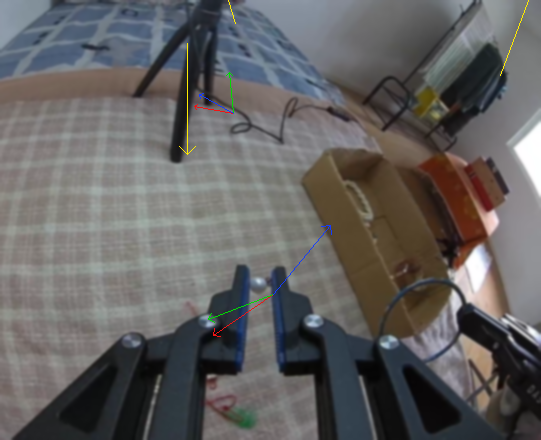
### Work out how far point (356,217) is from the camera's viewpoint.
27 centimeters.

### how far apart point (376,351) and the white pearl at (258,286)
7 centimeters.

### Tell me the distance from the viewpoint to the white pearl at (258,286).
13 centimeters.

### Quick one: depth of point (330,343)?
7 centimeters.

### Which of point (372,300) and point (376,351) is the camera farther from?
Point (372,300).

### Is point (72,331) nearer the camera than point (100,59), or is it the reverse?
Point (72,331).

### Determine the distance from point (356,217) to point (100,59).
50 centimeters.

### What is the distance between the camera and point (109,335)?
15 centimeters.

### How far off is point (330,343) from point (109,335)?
17 centimeters.

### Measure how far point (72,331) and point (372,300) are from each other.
31 centimeters.

